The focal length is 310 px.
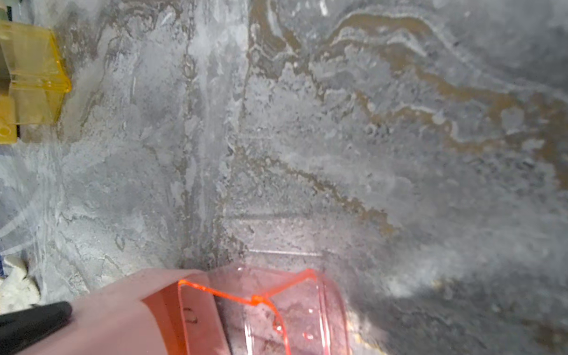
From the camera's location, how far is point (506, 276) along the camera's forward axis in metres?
0.074

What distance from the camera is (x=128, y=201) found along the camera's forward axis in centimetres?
21.1

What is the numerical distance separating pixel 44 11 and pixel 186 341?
267 millimetres

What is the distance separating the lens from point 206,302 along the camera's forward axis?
15.2cm

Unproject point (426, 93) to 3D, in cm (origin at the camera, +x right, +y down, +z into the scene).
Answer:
(3.9, -2.1, 8.4)

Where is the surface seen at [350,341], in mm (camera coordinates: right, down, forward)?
(24, 55, 107)

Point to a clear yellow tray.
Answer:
(32, 66)

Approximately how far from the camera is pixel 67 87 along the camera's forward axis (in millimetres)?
252

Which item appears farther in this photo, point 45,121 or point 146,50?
point 45,121

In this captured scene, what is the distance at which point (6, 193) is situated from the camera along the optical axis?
0.440 meters

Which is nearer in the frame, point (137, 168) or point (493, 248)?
point (493, 248)

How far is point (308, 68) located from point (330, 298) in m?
0.076

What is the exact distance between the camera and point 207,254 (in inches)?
6.26

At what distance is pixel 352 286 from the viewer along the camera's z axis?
0.344ft

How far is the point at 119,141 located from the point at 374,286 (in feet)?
0.589

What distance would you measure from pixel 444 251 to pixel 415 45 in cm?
5.4

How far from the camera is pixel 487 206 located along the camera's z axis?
7.6 cm

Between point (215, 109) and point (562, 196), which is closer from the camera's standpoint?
point (562, 196)
